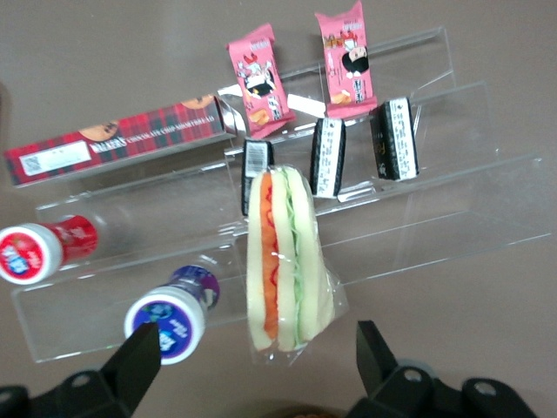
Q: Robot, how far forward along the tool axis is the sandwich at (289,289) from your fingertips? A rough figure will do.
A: 0.08 metres
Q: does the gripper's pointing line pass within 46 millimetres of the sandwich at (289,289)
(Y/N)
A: Y
